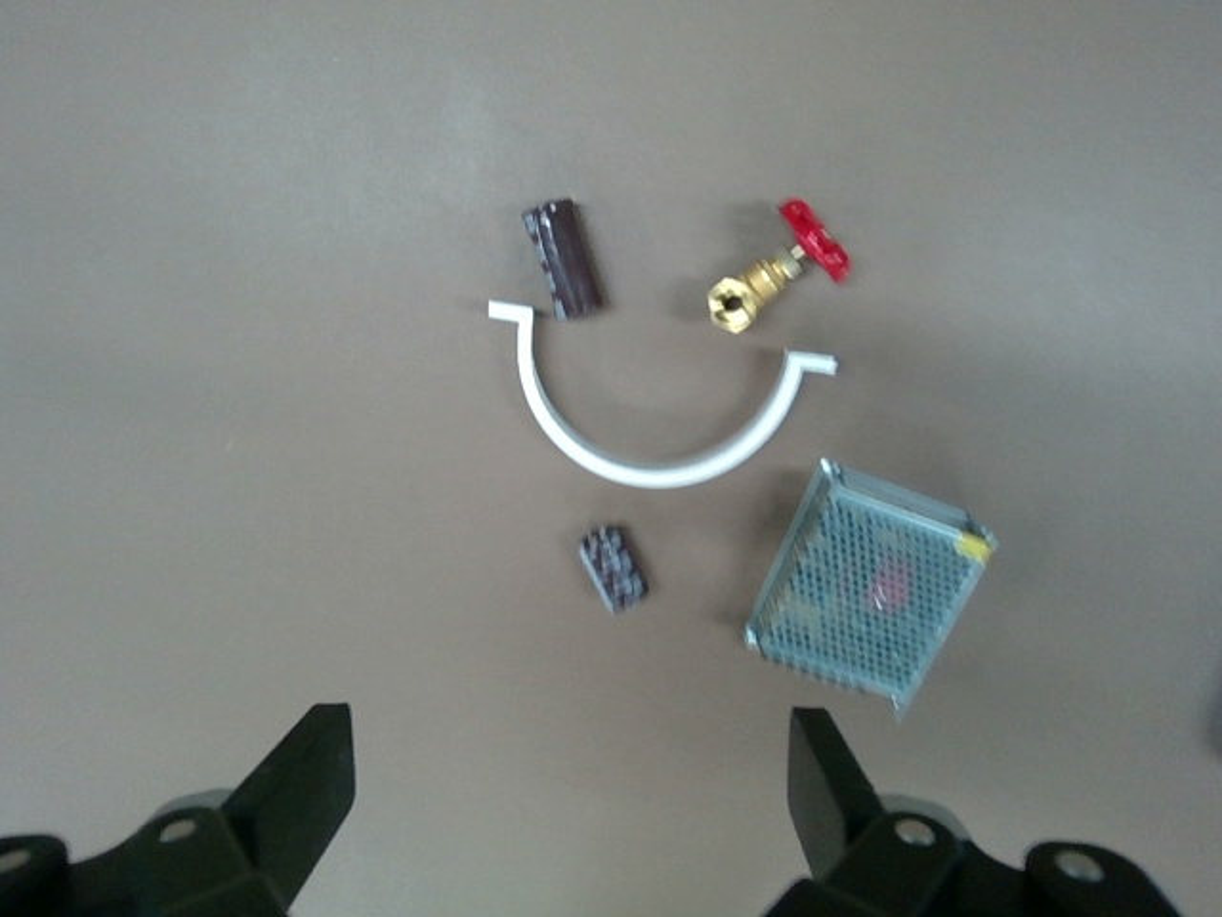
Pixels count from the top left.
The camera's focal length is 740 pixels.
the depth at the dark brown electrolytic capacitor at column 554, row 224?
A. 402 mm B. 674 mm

A

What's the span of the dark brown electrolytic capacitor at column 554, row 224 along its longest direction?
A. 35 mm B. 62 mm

B

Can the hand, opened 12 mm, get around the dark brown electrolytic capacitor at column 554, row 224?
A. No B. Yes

A

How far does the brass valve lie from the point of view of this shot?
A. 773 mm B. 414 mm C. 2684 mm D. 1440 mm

B

